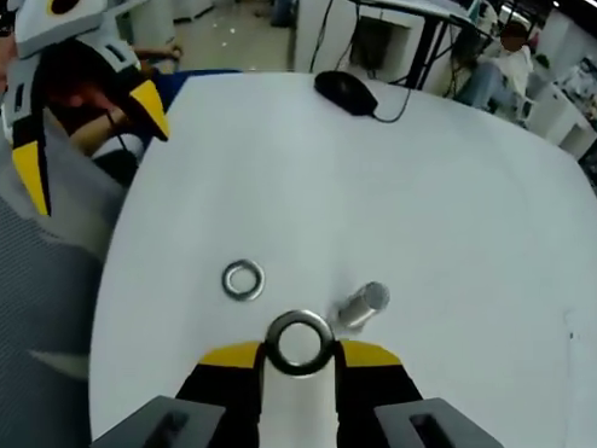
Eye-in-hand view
Check which of the black mouse at (345,93) and the point at (127,52) is farther from the camera.
Answer:
the black mouse at (345,93)
How far away from the viewer does the washer at (300,342) sit?
Answer:
approximately 18.4 cm
Given the point at (254,54) and the point at (439,361), return the one farther from the camera.
Answer:
the point at (254,54)
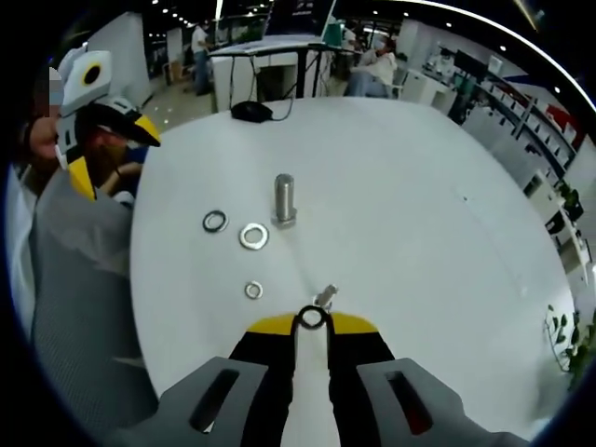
Check which of the point at (178,244) and the point at (453,209) is farther from the camera.
Answer:
the point at (453,209)
How far away from the viewer does the point at (338,329) sit?
Answer:
approximately 8.5 cm
Given the point at (445,131) and the point at (250,149), return the one farther from the camera.
Answer:
the point at (445,131)
